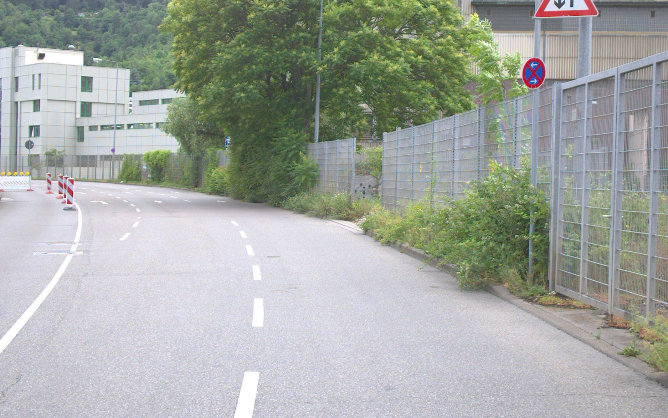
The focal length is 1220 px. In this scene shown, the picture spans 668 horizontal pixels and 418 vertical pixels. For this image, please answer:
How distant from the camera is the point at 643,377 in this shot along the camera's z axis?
389 inches

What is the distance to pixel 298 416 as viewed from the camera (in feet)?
26.2

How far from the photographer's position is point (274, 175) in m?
55.2

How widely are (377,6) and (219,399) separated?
133 ft

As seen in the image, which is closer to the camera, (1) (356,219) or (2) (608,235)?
(2) (608,235)

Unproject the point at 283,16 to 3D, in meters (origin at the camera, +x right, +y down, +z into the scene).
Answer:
(-2.07, -7.82, 50.02)

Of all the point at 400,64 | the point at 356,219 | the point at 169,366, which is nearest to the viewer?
the point at 169,366

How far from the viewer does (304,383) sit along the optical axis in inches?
366

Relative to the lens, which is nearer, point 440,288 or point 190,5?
point 440,288

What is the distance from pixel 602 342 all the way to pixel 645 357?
117 centimetres

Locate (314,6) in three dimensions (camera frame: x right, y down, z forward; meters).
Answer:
(-0.90, -9.15, 55.53)

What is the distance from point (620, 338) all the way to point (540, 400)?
3.67 m

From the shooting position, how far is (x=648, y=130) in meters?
11.9

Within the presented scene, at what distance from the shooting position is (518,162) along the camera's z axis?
18299 mm

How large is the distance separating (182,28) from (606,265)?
3987cm

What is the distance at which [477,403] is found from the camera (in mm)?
8672

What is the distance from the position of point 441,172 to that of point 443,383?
52.6ft

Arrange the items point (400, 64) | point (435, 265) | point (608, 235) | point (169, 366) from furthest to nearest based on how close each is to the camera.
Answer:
1. point (400, 64)
2. point (435, 265)
3. point (608, 235)
4. point (169, 366)

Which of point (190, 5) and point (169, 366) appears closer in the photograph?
point (169, 366)

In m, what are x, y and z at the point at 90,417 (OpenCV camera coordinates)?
(-1.56, 1.32, 7.79)

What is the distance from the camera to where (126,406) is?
8.17m

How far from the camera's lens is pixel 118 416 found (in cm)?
783

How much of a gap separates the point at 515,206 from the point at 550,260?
1475 millimetres
